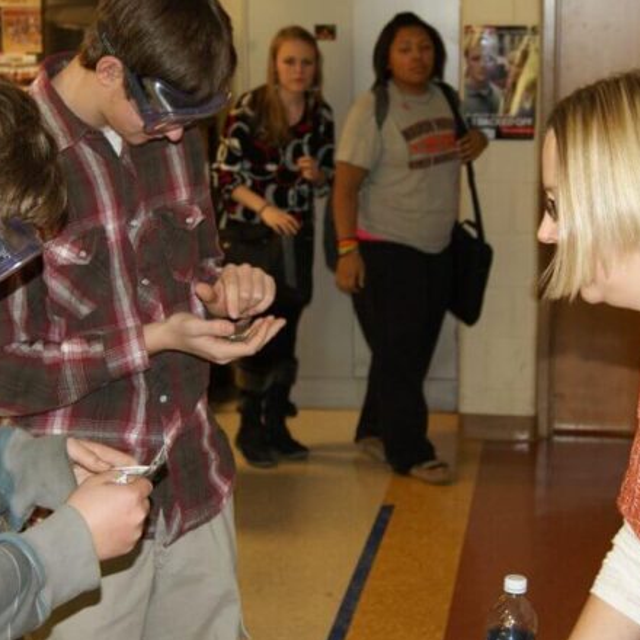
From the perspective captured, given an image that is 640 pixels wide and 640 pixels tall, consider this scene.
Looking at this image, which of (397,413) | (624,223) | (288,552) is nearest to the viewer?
(624,223)

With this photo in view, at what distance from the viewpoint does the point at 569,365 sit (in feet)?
19.4

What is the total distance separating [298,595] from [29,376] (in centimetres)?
219

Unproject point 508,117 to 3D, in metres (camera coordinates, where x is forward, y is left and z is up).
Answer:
(5.69, -0.82, 0.88)

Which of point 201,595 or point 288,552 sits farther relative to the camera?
point 288,552

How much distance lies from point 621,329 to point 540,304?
0.38 m

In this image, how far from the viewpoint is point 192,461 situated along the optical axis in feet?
7.45

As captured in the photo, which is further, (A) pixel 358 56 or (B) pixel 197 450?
(A) pixel 358 56

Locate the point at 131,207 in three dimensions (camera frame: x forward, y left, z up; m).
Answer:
(2.22, 0.32, 0.19)

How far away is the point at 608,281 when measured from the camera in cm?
159

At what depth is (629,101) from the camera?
154 centimetres

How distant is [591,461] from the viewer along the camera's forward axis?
18.3 feet

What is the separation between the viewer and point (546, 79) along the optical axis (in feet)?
18.6

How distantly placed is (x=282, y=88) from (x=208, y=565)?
3317mm

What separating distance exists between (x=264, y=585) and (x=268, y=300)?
202cm

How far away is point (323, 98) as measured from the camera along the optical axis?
607 cm

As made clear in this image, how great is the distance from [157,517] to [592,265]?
3.19 feet

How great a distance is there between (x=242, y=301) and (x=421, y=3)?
4094 mm

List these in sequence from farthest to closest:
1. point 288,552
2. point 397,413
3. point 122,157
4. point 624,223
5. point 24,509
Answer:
point 397,413
point 288,552
point 122,157
point 24,509
point 624,223

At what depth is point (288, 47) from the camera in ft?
17.2

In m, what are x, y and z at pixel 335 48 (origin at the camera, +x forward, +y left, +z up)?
(6.17, -0.07, 1.27)

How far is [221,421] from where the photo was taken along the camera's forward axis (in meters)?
6.14

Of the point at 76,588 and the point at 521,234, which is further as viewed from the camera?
the point at 521,234
